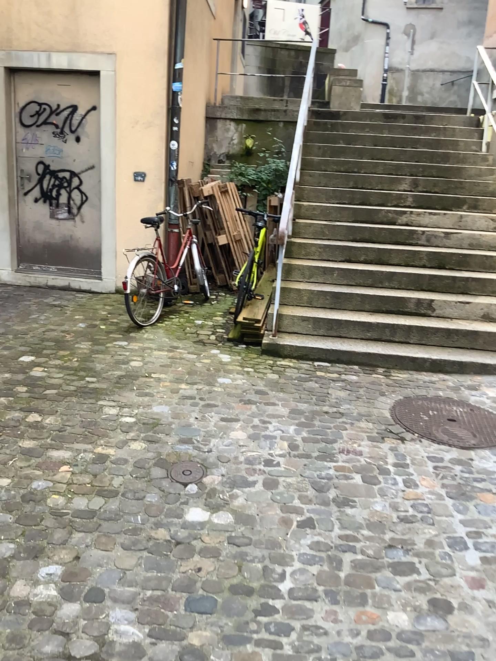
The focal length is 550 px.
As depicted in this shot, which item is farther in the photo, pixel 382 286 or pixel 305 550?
pixel 382 286

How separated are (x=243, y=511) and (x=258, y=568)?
0.36 meters

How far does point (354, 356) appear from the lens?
439 centimetres

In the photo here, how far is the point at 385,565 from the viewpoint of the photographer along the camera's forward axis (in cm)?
214

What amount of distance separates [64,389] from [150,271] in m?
1.64

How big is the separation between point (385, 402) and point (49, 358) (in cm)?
241

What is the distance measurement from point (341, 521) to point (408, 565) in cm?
34

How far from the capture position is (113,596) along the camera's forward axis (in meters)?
1.94

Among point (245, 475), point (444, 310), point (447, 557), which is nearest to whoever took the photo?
point (447, 557)

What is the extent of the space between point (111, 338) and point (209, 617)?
2.96 meters

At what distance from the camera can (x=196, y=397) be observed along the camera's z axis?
139 inches

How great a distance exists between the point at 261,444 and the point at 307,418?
457 mm

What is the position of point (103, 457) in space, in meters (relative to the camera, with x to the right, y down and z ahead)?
(-0.73, 0.68, 2.80)

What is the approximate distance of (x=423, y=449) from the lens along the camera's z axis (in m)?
3.07

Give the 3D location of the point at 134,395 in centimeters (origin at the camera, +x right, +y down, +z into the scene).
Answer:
(-72, 46, 352)

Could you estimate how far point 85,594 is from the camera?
1.95 m

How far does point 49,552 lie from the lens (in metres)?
2.13

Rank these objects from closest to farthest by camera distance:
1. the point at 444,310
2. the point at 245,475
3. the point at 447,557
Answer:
1. the point at 447,557
2. the point at 245,475
3. the point at 444,310

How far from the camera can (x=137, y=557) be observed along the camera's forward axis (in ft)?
7.00

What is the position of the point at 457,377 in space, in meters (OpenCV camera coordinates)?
(1.58, 0.40, 4.12)

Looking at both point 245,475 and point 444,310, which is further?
point 444,310

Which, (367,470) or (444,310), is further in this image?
(444,310)

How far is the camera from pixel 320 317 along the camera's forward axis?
4.67m
